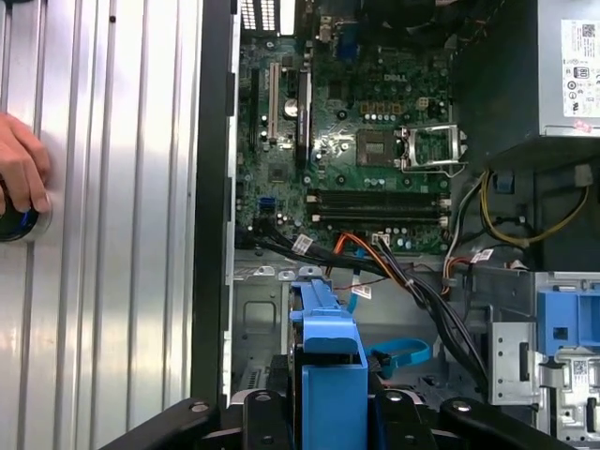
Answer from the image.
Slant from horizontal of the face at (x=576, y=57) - 1 deg
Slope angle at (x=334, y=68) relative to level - 1 deg
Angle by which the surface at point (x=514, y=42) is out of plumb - 0 deg
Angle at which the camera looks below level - 86 deg
